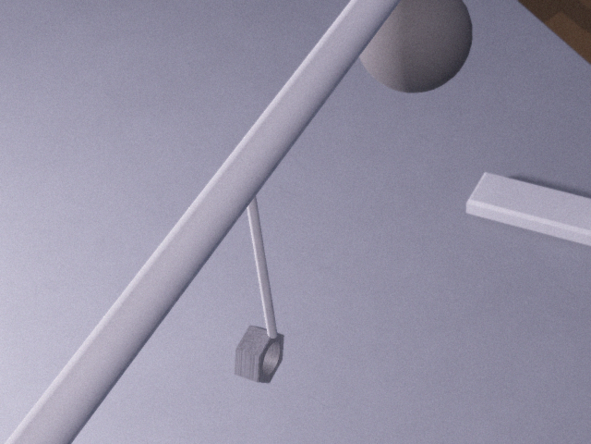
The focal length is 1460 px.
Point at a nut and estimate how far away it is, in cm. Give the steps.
Pixel: (259, 355)
Edge pixels: (250, 379), (266, 331)
Apparent size = √((266 − 250)² + (379 − 331)²) = 51 px
Physical size ≈ 1.6 cm
Distance from the camera = focal length × physical size / apparent size = 1460 × 1.6 / 51 = 45.8 cm
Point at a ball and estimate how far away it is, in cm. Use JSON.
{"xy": [420, 45], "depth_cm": 47.7}
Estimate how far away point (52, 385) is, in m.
0.350
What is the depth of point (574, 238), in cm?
85.6
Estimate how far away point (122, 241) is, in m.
0.898
